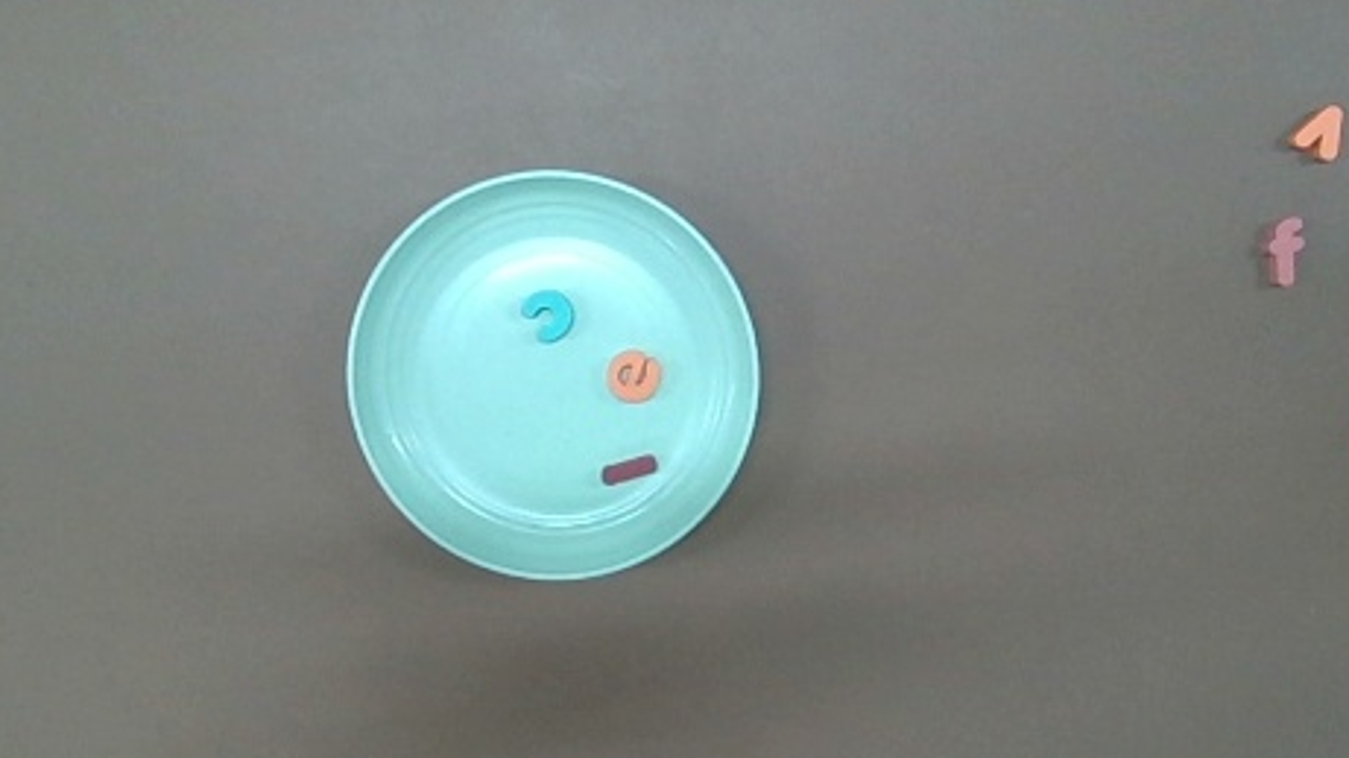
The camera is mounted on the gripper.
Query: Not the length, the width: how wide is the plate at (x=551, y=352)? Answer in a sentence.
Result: The plate at (x=551, y=352) has a width of 19.6cm.
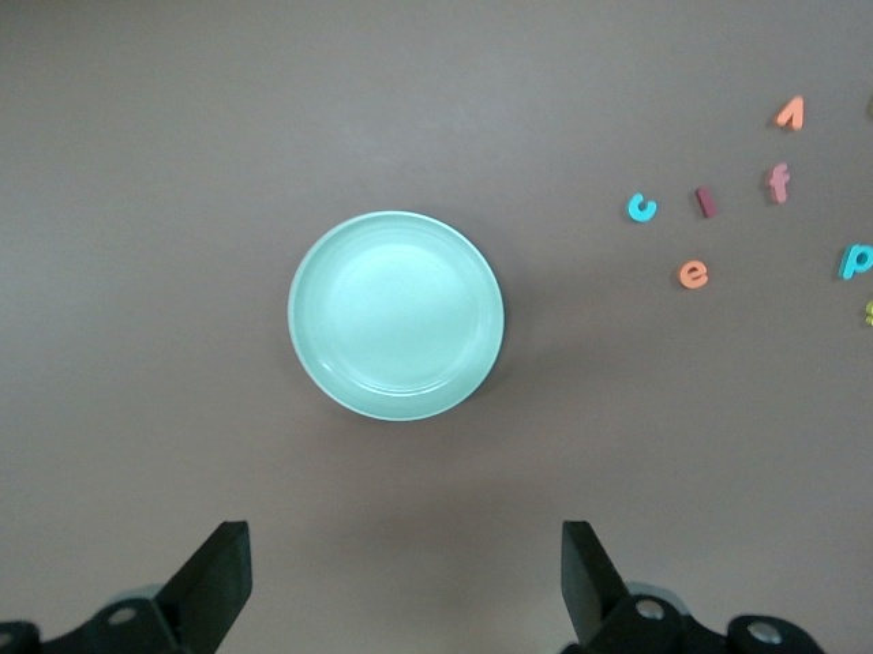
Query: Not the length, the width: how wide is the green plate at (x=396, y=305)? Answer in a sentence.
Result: The green plate at (x=396, y=305) has a width of 19.9cm.
